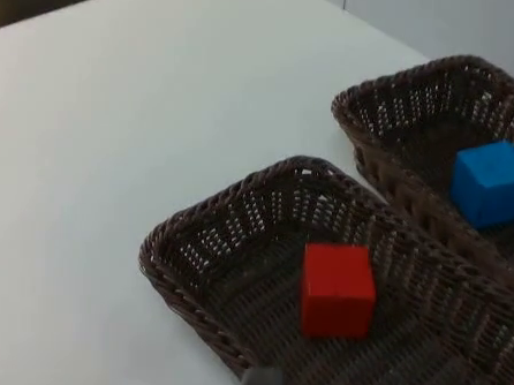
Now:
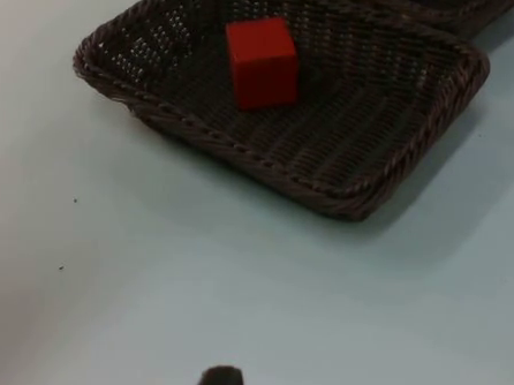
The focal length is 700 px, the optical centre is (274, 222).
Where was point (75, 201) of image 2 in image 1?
out of view
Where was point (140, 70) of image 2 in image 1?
[206, 262]
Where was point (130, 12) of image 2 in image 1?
[210, 202]
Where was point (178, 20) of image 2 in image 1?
[256, 212]
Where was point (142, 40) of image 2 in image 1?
[215, 232]
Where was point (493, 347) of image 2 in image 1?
out of view
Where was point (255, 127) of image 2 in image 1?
[313, 360]
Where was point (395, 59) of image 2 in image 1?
[480, 321]
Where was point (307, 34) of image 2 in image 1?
[388, 260]
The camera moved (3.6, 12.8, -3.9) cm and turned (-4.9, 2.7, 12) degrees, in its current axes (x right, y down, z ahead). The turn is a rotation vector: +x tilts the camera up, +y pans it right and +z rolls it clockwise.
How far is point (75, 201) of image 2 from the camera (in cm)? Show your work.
Same point in image 1: out of view, so can't triangulate
Estimated depth ~ 54.2 cm
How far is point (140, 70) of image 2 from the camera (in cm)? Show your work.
Same point in image 1: (206, 262)
Lens distortion: small
Corrected for the turn = (206, 262) rotated by (4.9, -2.7, -12) degrees = (177, 219)
Disparity in y = 219 - 70 = 149 px
Pixels from centre = 219 - 222 = -3 px
Depth = (focal length * move down - pixels from centre * move ahead) / disparity = (700 * 12.8 - (-3) * (-3.9)) / 149 = (8960 - 11.7) / 149 = 8948.3 / 149 = 60.1 cm
